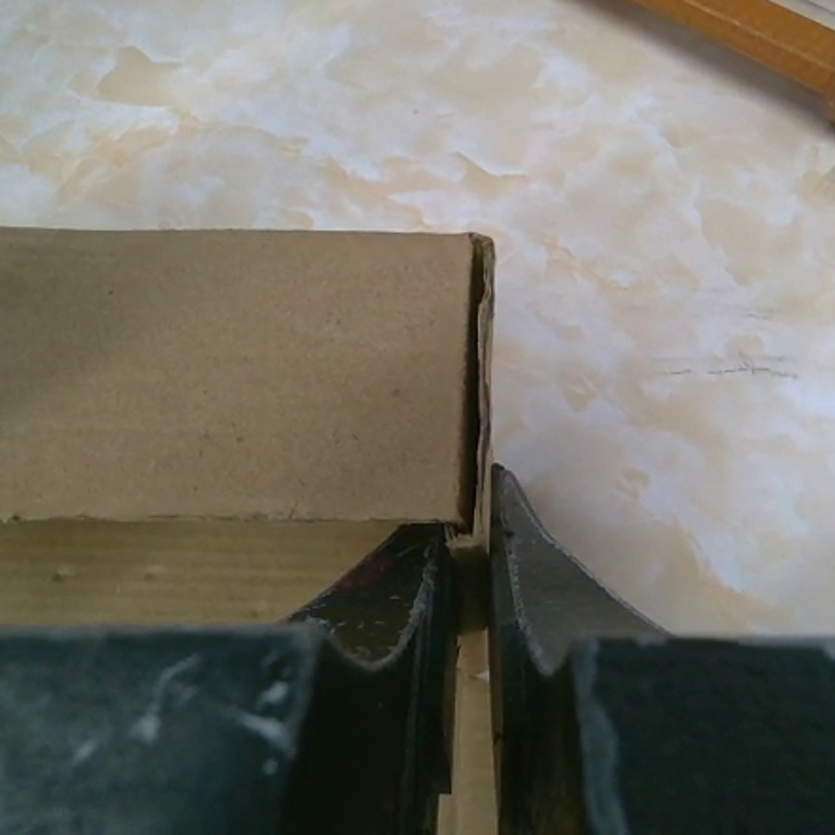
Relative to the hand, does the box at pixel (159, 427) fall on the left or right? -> left
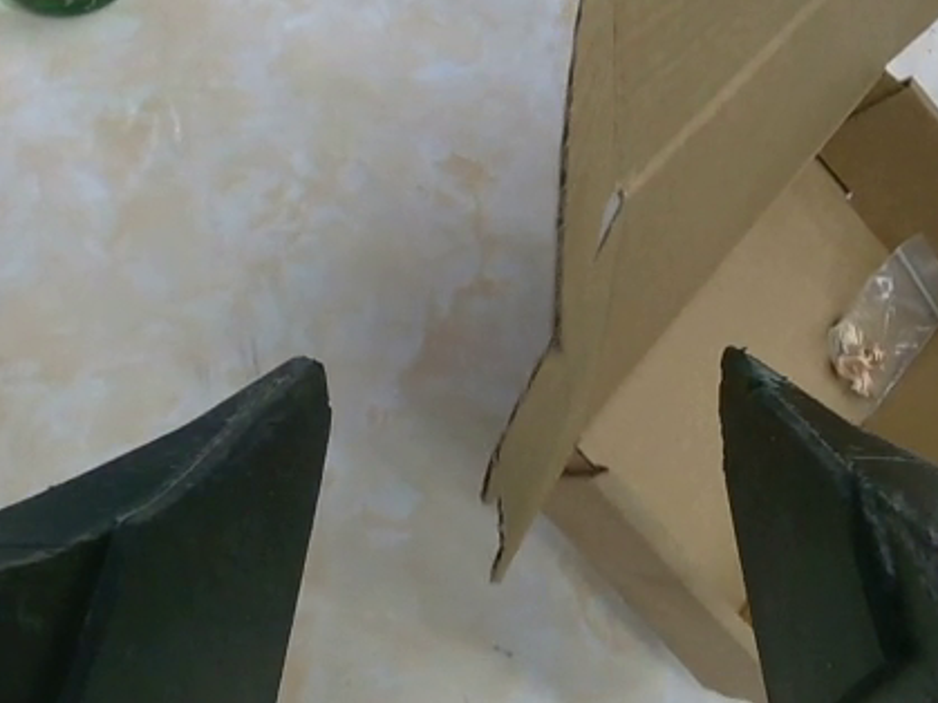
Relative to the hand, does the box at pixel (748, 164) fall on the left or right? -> right
